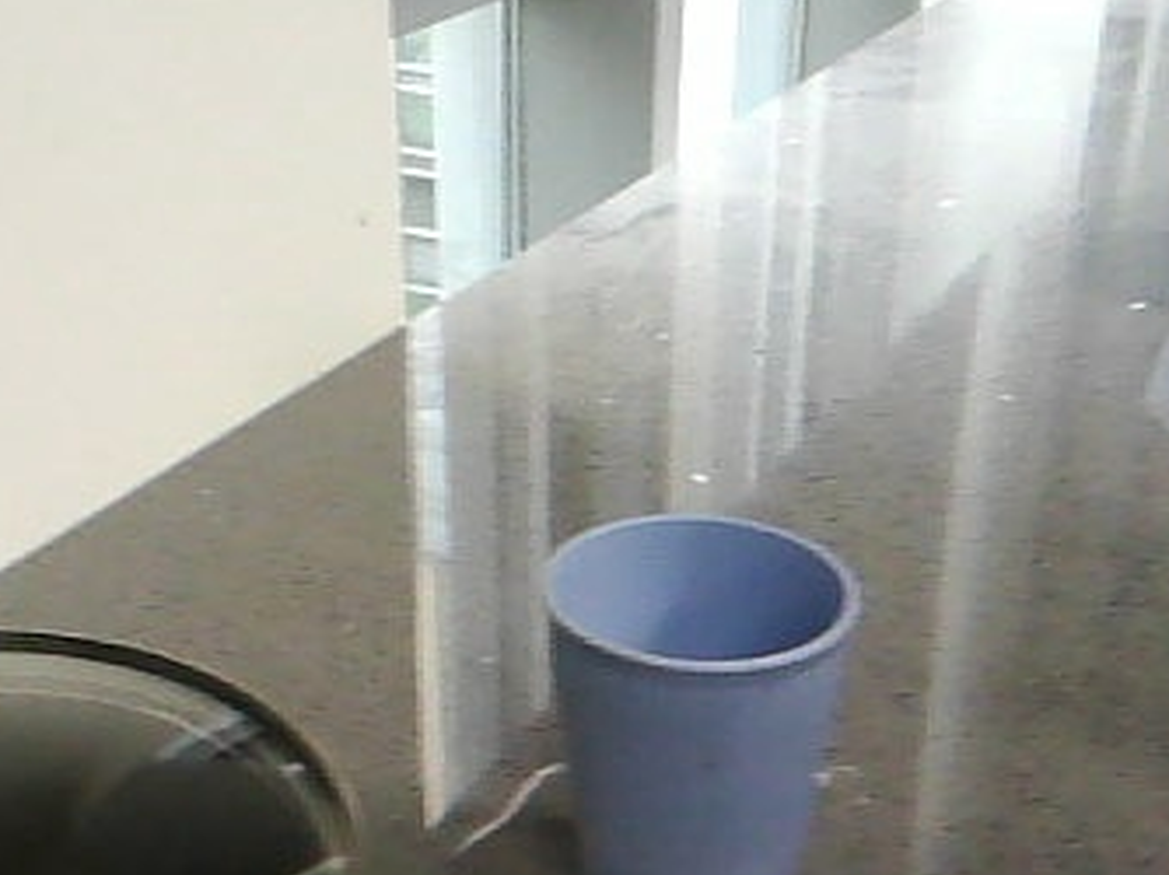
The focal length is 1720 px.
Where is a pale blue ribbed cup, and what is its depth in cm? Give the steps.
Location: (701, 631)
Edges: (565, 736), (831, 736)
Size in the image = 831 - 565 = 266 px
True size: about 6.9 cm
Distance = focal length * true size / size in the image = 1720 * 6.9 / 266 = 44.6 cm
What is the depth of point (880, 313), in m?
0.910
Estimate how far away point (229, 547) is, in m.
0.686
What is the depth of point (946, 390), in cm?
82.1
